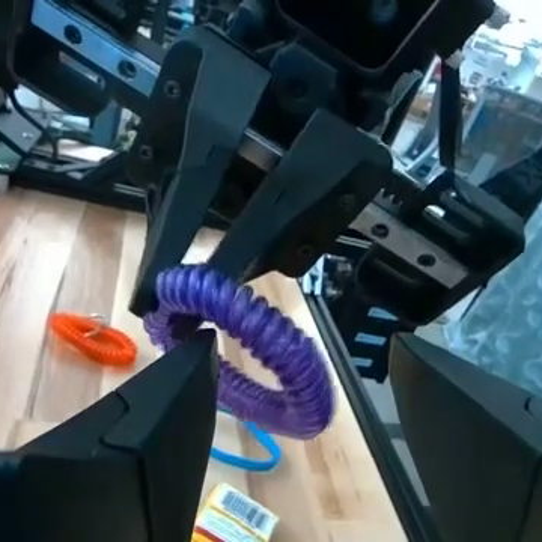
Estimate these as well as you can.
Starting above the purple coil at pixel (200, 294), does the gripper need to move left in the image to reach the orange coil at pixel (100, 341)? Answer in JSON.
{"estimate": "yes"}
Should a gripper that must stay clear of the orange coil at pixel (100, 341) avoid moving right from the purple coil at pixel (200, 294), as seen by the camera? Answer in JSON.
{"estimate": "no"}
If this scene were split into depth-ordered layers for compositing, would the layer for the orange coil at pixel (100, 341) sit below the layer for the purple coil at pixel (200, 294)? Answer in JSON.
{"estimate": "yes"}
